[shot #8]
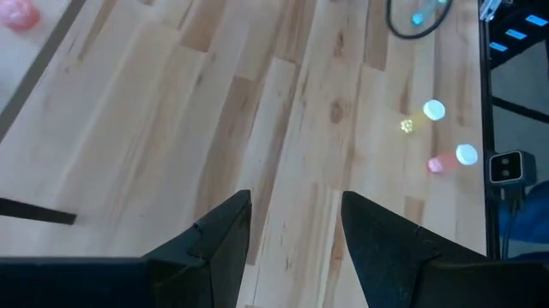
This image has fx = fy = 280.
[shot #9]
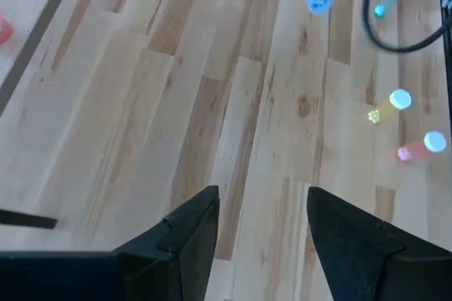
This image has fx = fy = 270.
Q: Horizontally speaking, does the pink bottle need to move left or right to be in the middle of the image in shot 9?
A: left
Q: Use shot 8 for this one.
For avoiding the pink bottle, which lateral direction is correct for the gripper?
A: left
